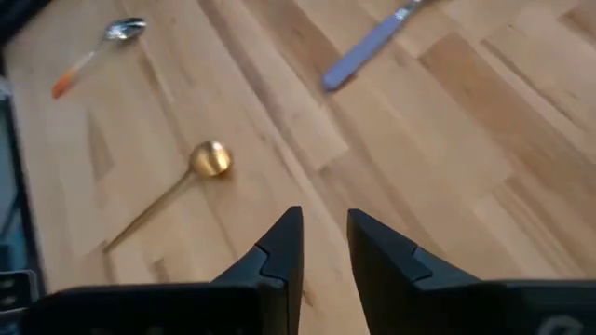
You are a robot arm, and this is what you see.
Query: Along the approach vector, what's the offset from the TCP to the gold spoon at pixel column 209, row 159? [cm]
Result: The gold spoon at pixel column 209, row 159 is 18.1cm ahead.
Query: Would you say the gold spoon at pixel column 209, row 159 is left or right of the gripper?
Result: Left.
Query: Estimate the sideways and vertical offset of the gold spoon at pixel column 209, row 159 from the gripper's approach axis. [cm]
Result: You'd move 10.2cm left and 4.0cm down.
